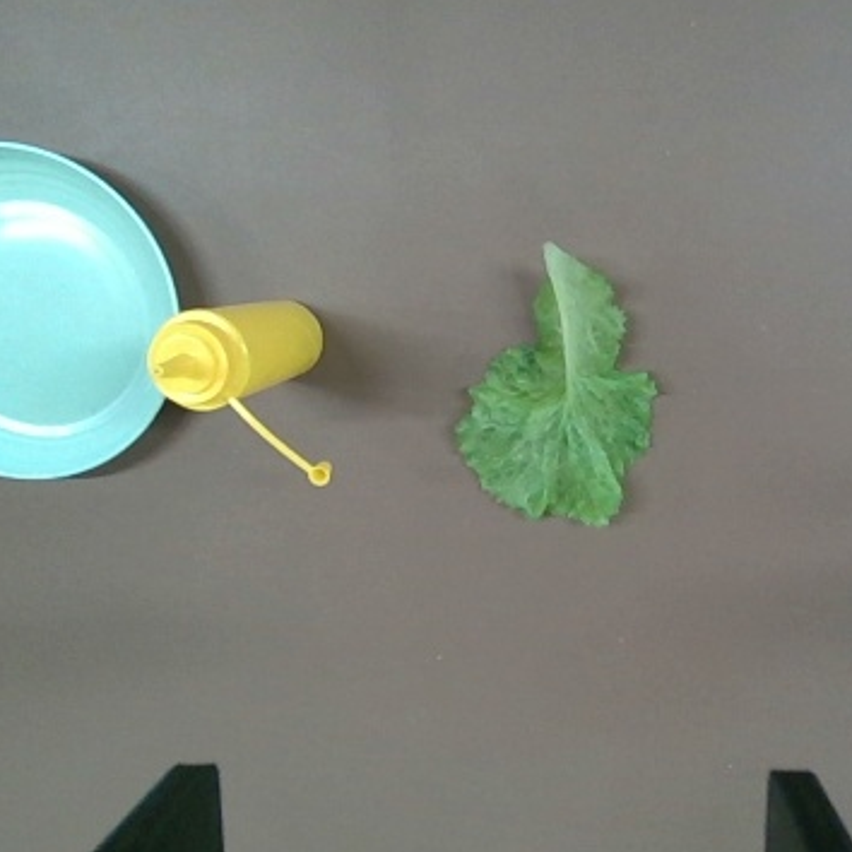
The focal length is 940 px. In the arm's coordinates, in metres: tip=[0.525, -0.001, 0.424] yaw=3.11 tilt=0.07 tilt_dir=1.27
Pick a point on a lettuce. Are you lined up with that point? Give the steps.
Lettuce: pixel (561, 405)
Going straight down, the gripper lands at: (552, 428)
Error right in the image ≈ 0.006 m
Error up in the image ≈ 0.014 m
Image right, in the arm's axes = (cos(yaw), sin(yaw)) = (cos(3.11), sin(3.11)) = (-1.000, 0.032)
Image up, in the arm's axes = (-sin(yaw), cos(yaw)) = (-0.032, -1.000)
Move = error right × image right + error up × image up = 0.006 × (-1.000, 0.032) + 0.014 × (-0.032, -1.000) = (-0.006, -0.014) m
Target = tip + move = (0.525, -0.001) + (-0.006, -0.014) = (0.519, -0.015) m
Length of the move = √((-0.006)² + (-0.014)²) = 0.015 m
Lined up (within 0.02 m)? 0.015 < 0.02, so yes
